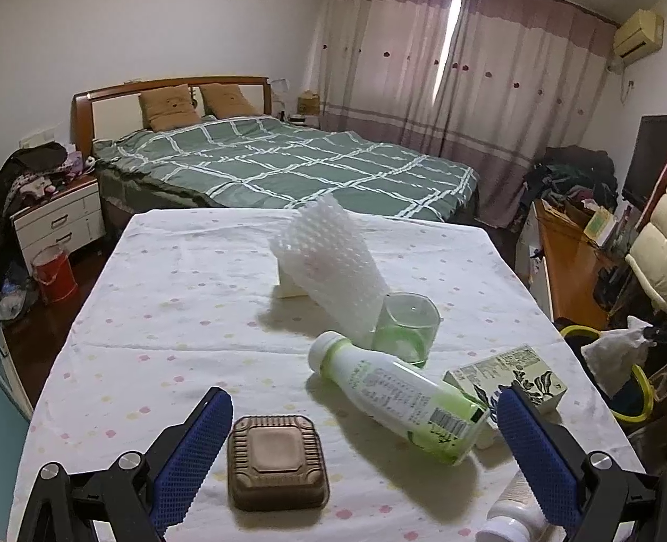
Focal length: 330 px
the printed carton at (x=518, y=375) ↔ point (x=200, y=87) distance (mm): 2808
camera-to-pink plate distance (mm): No pink plate in this image
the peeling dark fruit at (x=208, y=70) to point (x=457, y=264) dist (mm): Not in this picture
dist point (x=294, y=511) to point (x=92, y=182) (mm): 2016
measured distance point (x=473, y=404) to point (x=202, y=218) (mm): 462
tipped green-white bottle in frame: Yep
